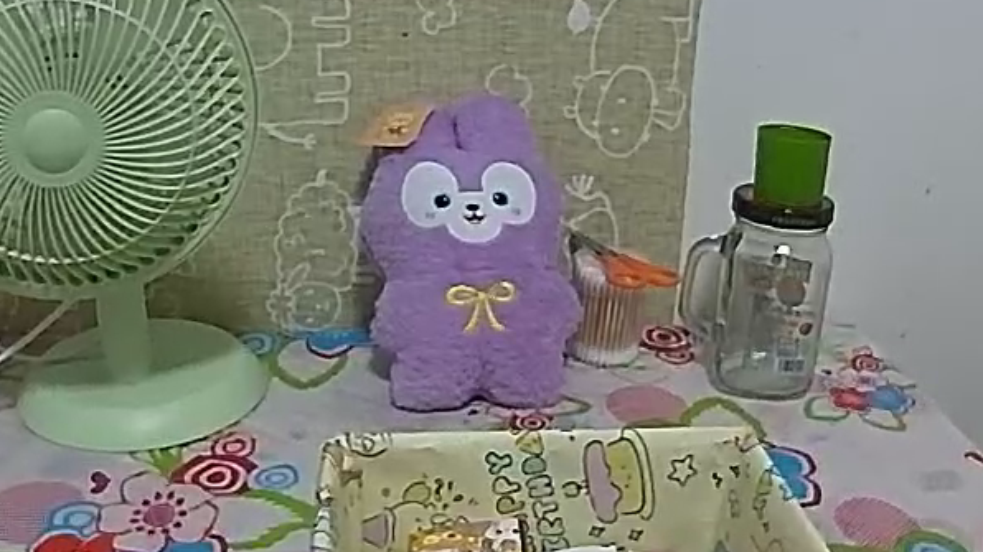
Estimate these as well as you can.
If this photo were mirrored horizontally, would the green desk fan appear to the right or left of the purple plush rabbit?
right
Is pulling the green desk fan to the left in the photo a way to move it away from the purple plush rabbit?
yes
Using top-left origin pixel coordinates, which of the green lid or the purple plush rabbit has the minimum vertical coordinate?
the green lid
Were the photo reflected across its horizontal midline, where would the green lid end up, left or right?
right
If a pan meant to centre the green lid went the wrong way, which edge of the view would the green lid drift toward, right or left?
right
